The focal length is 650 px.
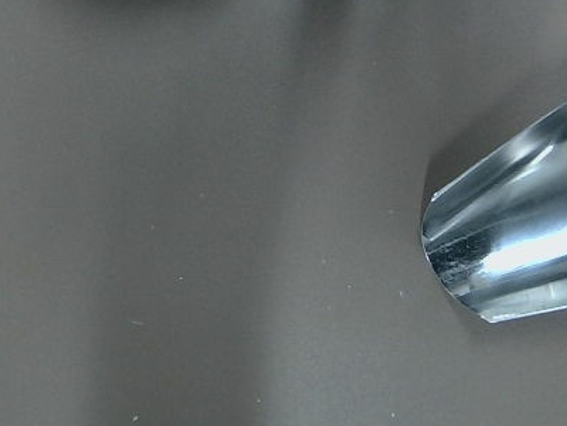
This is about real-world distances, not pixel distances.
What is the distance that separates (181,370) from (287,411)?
0.059 m

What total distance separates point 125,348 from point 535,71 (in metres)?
0.258

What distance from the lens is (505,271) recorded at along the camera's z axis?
1.068 ft

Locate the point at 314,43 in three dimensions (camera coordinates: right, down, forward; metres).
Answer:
(0.016, -0.089, 0.338)

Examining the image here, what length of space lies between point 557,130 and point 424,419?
162 millimetres

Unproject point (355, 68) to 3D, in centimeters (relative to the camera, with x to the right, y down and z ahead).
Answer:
(3.8, -7.5, 33.7)

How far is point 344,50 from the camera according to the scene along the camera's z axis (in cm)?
33.7

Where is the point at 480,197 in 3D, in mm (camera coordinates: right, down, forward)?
(99, -8, 324)

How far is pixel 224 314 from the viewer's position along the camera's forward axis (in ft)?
1.136

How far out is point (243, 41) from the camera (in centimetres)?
34.0

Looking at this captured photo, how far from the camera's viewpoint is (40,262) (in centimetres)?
35.1

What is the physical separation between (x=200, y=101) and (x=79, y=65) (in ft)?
0.215

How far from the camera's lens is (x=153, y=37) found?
0.343 m

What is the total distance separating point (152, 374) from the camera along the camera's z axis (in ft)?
1.147

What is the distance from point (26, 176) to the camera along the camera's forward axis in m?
0.349

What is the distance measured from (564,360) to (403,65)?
175mm

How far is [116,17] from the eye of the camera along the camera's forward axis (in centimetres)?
34.3

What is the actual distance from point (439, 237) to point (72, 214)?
19.0cm
